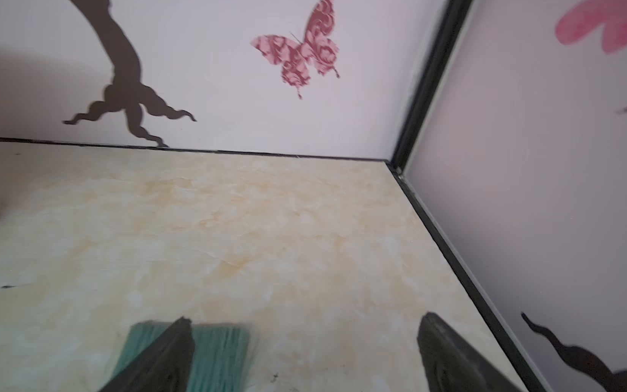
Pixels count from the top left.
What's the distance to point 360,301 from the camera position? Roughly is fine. 0.33 m
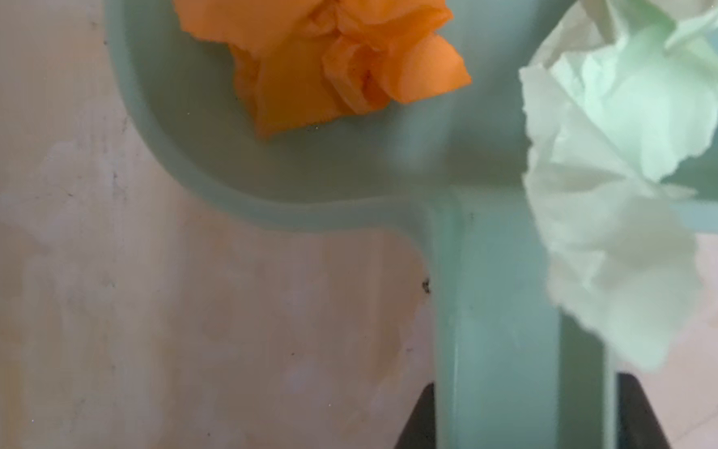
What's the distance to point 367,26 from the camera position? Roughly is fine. 0.09 m
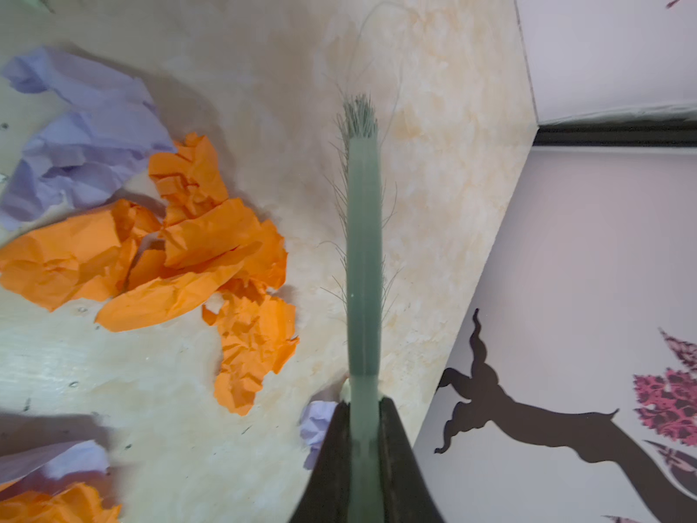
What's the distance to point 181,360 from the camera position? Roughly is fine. 0.20 m
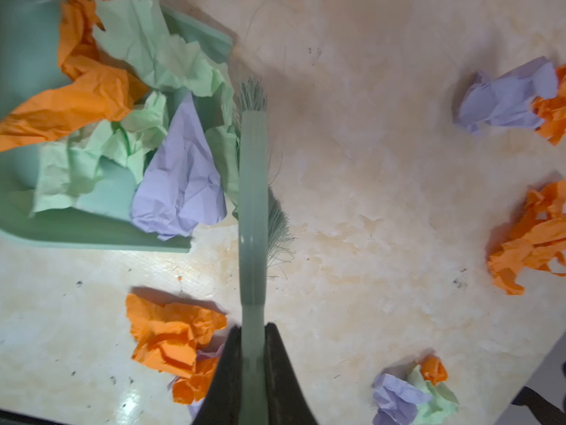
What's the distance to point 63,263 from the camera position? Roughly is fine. 0.16 m
